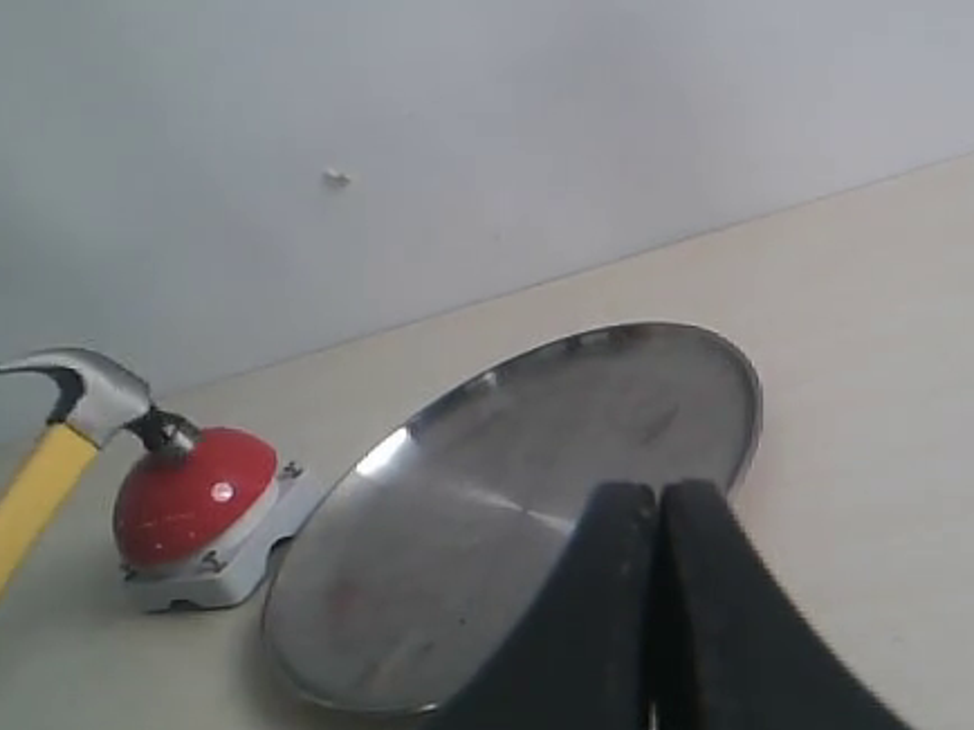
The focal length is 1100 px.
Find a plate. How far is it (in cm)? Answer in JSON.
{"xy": [526, 502], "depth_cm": 54.1}
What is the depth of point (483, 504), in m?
0.556
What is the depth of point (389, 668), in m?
0.472
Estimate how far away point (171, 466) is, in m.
0.593
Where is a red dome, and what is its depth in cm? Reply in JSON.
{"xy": [194, 495], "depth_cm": 58.4}
